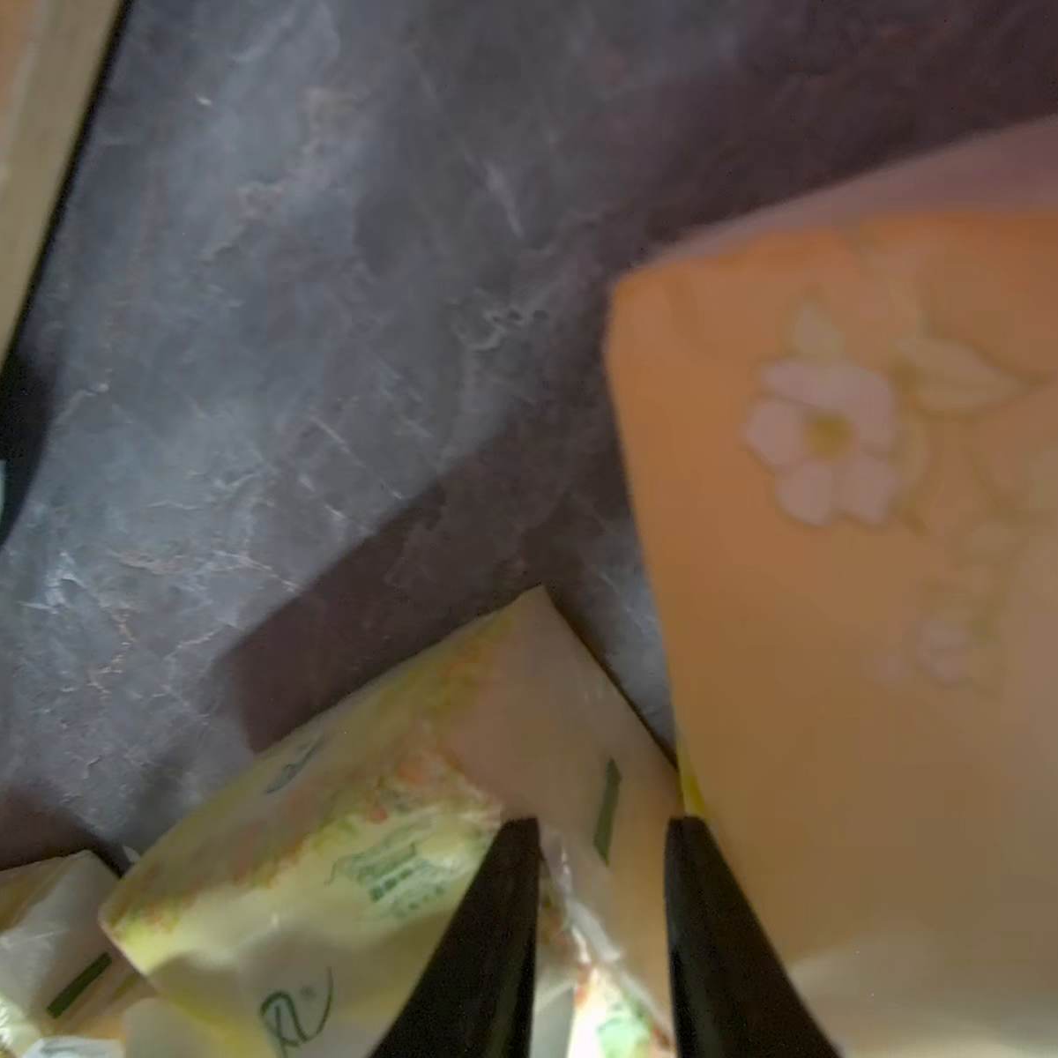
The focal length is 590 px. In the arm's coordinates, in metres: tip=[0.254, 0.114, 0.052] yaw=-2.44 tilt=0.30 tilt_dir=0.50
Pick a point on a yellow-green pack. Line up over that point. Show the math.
Yellow-green pack: at (326, 871)
Where the gripper would land: (599, 856)
Offset right in the image ≈ -0.045 m
Offset up in the image ≈ -0.007 m
Image right, in the arm's axes = (cos(yaw), sin(yaw)) = (cos(-2.44), sin(-2.44)) = (-0.764, -0.645)
Image up, in the arm's axes = (-sin(yaw), cos(yaw)) = (0.645, -0.764)
Move = offset right × image right + offset up × image up = -0.045 × (-0.764, -0.645) + (-0.007) × (0.645, -0.764) = (0.030, 0.034) m
Target = tip + move = (0.254, 0.114) + (0.030, 0.034) = (0.284, 0.148) m
Distance to move = √(0.030² + 0.034²) = 0.045 m
Lined up already (within 0.02 m)? 0.045 ≥ 0.02, so no
